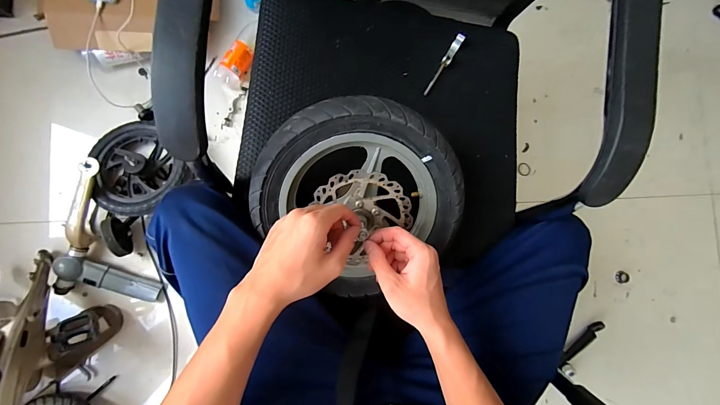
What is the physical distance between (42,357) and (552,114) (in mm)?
1573

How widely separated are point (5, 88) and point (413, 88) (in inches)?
44.73

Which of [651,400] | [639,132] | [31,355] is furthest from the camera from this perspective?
[651,400]

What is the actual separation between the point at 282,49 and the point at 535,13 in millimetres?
1002

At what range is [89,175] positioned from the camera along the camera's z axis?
0.776 meters

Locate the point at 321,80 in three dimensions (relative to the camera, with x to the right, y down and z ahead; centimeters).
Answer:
(-6.3, -20.0, 51.5)

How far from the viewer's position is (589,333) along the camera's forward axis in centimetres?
102.2

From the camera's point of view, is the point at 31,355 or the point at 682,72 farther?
the point at 682,72

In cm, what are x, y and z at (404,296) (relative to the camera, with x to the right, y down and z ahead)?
(4.8, 10.2, 34.0)

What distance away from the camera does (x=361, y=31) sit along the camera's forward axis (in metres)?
0.532

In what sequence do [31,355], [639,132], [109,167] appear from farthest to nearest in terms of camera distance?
[109,167] → [31,355] → [639,132]

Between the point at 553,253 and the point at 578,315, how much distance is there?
806 millimetres

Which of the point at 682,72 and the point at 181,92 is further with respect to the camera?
the point at 682,72

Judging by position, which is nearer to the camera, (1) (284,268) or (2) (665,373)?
(1) (284,268)

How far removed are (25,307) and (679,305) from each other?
74.13 inches

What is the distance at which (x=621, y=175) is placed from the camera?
368mm

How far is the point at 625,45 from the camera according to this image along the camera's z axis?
0.361m

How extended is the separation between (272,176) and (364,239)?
0.472ft

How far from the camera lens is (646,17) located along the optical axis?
0.361 meters

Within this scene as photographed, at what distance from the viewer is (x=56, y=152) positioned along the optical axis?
1334mm

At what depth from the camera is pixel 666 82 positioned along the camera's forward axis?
1.097 metres

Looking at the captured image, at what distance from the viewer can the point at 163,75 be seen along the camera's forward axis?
296 millimetres

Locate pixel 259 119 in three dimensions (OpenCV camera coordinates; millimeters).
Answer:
(-158, -132, 496)
